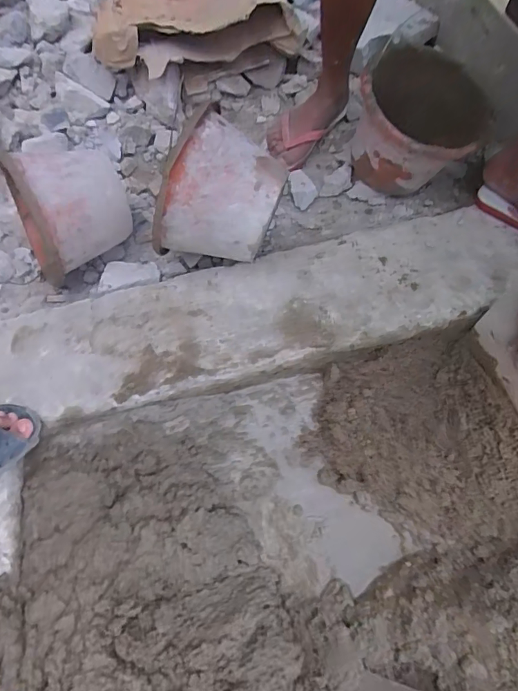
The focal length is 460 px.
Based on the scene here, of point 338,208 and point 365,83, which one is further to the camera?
point 338,208

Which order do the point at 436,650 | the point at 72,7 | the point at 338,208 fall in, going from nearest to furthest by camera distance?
1. the point at 436,650
2. the point at 338,208
3. the point at 72,7

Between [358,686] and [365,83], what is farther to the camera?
[365,83]

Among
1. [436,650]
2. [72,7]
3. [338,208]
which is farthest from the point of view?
[72,7]

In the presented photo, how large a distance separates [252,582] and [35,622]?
0.282 metres

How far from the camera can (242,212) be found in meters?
0.710

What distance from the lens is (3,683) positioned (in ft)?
1.810

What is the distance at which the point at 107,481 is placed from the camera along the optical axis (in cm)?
69.9

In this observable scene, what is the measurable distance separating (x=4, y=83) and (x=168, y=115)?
1.314ft

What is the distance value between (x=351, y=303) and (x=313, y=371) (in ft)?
0.430

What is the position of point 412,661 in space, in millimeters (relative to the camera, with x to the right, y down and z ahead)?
(198, 407, 599)

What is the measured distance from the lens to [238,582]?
66.1 cm

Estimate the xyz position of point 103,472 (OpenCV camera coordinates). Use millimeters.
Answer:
(-234, 192, 703)

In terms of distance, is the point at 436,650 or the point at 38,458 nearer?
the point at 436,650

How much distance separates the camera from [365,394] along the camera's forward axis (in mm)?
746

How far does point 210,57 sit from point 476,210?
659 millimetres

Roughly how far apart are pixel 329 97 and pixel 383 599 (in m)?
0.911

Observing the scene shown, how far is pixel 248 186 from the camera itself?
0.704 meters

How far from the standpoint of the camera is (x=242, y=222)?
2.354ft

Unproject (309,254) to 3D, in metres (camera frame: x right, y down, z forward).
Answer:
(0.090, -0.160, 0.821)

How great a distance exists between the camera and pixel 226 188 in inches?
27.30

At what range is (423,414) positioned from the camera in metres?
0.755

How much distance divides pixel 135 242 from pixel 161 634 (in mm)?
670
